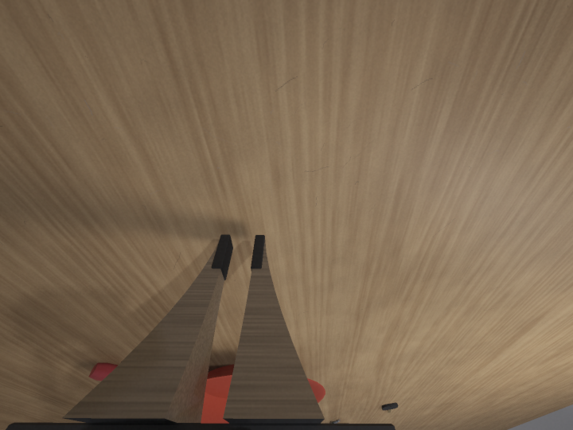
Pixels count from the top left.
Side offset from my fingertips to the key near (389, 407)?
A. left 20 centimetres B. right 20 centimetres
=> B. right 20 centimetres
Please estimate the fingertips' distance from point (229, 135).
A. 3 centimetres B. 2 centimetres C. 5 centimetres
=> C. 5 centimetres
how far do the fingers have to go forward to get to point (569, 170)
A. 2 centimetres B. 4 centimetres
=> A. 2 centimetres
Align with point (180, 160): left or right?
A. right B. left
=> B. left
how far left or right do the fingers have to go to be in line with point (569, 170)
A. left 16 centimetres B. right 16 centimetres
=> B. right 16 centimetres
